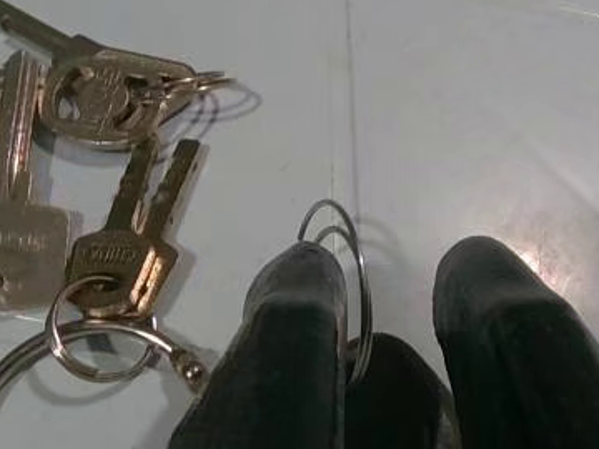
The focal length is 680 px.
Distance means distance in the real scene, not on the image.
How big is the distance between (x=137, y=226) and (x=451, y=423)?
6.8 centimetres

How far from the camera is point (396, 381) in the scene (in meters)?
0.105

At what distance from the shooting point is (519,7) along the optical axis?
0.168 meters

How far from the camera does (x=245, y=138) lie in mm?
141

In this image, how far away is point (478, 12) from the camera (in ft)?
0.543

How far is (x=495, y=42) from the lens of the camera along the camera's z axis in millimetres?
162

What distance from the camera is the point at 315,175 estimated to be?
0.139 metres

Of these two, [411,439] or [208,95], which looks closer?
[411,439]

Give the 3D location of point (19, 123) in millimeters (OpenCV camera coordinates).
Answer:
(-53, -19, 132)

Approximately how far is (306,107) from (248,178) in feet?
0.072

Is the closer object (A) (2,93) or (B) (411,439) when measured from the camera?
(B) (411,439)

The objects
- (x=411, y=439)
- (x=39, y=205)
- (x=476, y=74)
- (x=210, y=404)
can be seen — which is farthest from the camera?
(x=476, y=74)

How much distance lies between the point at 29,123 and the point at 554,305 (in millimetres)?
104

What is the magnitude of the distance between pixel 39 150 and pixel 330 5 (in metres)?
0.074

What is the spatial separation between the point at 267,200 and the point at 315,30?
4.6cm

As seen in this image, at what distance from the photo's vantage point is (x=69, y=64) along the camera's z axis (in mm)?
141

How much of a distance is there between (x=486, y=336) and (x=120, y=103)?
0.093m

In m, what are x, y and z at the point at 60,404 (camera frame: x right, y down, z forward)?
(-0.039, 0.030, 0.113)

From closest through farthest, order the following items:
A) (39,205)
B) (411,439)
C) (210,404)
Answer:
(210,404) < (411,439) < (39,205)

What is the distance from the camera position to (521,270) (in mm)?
88

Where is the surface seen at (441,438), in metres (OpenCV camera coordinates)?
(0.022, 0.033, 0.101)

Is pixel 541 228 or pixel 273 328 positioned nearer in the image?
pixel 273 328

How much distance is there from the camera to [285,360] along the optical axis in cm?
7.1
